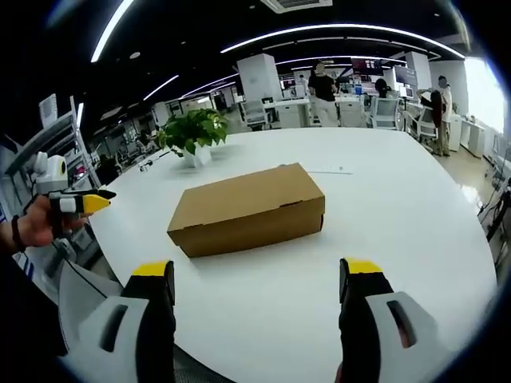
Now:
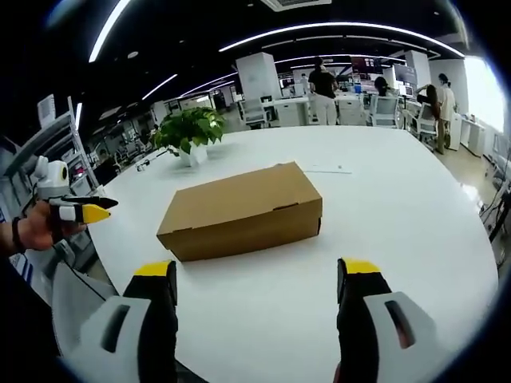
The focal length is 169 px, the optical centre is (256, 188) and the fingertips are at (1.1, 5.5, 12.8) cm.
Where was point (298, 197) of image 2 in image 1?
[302, 195]
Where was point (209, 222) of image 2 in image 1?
[219, 218]
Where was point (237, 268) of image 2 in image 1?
[244, 263]
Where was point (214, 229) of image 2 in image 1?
[223, 225]
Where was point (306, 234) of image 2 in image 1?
[310, 230]
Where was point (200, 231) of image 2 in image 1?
[210, 228]
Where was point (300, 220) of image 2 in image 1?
[304, 217]
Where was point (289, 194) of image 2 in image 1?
[293, 192]
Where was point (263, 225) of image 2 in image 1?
[269, 221]
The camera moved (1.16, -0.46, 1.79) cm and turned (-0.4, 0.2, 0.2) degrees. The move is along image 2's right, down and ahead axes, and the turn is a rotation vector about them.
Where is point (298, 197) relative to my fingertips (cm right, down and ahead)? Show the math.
Match in image 1: (302, 195)
Lens distortion: small
Without the rotation = (302, 195) rotated by (0.4, -0.2, -0.2) degrees = (301, 194)
Shift in x = 301 - 298 = 3 px, too small to triangulate
Estimated depth ≈ 26.7 cm
Right of the camera ≈ 6.9 cm
Down from the camera ≈ 1.5 cm
Offset = (right, down, depth) - fingertips = (6.9, 1.5, 26.7) - (1.1, 5.5, 12.8) = (5.8, -4.0, 13.9) cm
Between the fingers? no
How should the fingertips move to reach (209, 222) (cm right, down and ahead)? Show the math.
Match in image 1: (219, 218)
Lens distortion: small
Without the rotation = (219, 218) rotated by (0.4, -0.2, -0.2) degrees = (219, 217)
Shift in x = 219 - 209 = 10 px
Pixels from centre = 219 - 256 = -37 px
Depth = (focal length · move right - pixels from centre · move ahead) / shift = (169 · 1.16 - (-37) · 1.79) / 10 = (196.04 - (-66.23)) / 10 = 262.27 / 10 = 26.2 cm
Right of the camera ≈ -7.6 cm
Down from the camera ≈ 5.4 cm
Offset = (right, down, depth) - fingertips = (-7.6, 5.4, 26.2) - (1.1, 5.5, 12.8) = (-8.7, -0.1, 13.4) cm
Between the fingers? no
